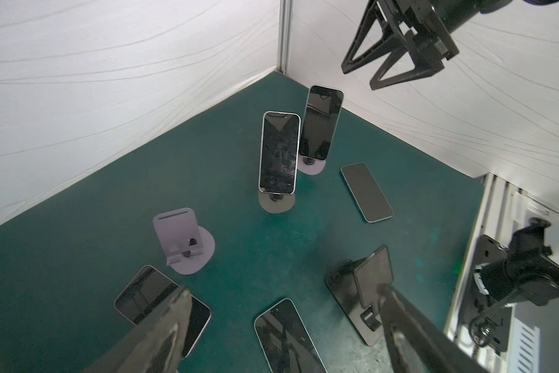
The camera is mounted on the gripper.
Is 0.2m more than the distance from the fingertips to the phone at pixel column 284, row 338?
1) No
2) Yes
1
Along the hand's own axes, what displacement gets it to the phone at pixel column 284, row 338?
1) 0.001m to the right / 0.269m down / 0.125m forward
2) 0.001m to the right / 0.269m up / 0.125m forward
1
